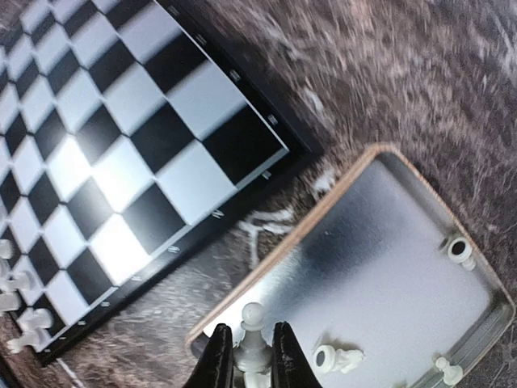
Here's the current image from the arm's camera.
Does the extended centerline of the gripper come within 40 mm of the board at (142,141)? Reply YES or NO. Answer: NO
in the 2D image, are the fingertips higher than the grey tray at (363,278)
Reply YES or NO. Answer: NO
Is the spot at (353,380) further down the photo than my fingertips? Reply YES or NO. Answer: YES
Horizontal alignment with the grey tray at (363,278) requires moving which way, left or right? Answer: right
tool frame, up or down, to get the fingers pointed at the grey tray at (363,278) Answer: down
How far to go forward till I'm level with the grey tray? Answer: 50 mm
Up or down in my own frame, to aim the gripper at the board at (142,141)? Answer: up
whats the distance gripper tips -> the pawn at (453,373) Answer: 165 mm
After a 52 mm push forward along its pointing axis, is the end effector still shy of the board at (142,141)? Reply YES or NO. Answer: YES
